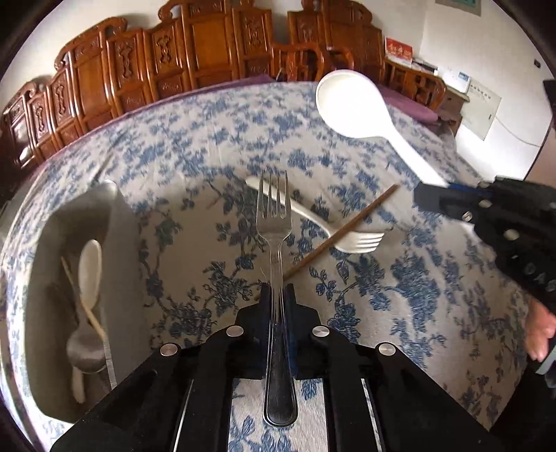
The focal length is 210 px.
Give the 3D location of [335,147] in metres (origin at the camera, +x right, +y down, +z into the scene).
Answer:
(0.083, -0.127, 0.278)

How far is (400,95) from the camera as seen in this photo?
89.8cm

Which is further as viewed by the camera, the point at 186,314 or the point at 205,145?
the point at 205,145

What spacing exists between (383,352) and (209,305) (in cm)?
12.5

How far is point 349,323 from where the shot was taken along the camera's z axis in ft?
0.464

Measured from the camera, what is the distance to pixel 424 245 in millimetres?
182

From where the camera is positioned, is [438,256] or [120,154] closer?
[438,256]

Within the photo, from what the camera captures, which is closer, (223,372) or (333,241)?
(223,372)

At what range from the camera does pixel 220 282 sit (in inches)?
6.33

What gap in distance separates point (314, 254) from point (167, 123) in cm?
39.7

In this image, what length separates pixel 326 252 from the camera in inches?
6.98

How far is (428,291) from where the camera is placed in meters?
0.153

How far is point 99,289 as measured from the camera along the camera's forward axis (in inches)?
3.63

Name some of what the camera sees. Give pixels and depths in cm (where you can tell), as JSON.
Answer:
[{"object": "tablecloth", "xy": [400, 278], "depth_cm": 16.2}, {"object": "metal fork", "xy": [275, 223]}, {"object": "white plastic fork", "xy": [358, 240], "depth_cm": 18.2}, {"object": "grey box", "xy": [42, 250]}]

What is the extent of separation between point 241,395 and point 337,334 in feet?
0.289

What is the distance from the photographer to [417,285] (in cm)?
15.7

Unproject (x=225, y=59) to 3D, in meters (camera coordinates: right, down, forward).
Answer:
(-0.277, -0.943, 0.827)

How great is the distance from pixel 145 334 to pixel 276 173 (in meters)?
0.210
